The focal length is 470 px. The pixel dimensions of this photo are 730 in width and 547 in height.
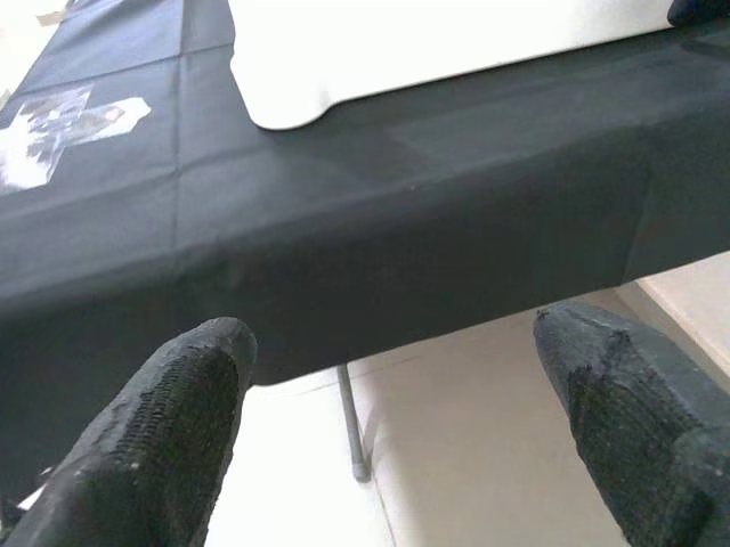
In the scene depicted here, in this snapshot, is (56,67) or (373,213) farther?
(56,67)

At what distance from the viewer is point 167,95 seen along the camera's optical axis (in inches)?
14.95

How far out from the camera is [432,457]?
0.867 metres

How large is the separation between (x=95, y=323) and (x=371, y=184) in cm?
16.7

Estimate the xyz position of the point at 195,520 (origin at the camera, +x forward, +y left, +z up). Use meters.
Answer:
(0.072, 0.027, -0.038)

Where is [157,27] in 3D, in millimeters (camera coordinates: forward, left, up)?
(493, 225, 257)

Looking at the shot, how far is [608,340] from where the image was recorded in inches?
3.03

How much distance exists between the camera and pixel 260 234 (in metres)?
0.255

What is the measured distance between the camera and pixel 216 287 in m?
0.255

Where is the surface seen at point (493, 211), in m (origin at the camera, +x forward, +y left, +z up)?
(0.270, -0.069, 0.035)

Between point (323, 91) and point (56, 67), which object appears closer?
point (323, 91)

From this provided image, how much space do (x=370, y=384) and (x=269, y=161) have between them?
760 mm

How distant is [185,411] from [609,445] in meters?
0.066

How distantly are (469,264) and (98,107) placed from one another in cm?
32.5

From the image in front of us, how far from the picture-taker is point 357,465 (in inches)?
34.34

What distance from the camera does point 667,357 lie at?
6.9 cm

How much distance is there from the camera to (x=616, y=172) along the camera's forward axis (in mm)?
278

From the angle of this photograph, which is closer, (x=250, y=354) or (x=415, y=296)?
(x=250, y=354)

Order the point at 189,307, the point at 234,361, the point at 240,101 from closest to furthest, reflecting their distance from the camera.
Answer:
the point at 234,361 → the point at 189,307 → the point at 240,101

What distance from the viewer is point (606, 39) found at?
1.112ft

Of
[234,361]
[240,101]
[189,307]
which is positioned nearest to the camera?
[234,361]

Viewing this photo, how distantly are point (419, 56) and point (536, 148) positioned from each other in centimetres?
10.9
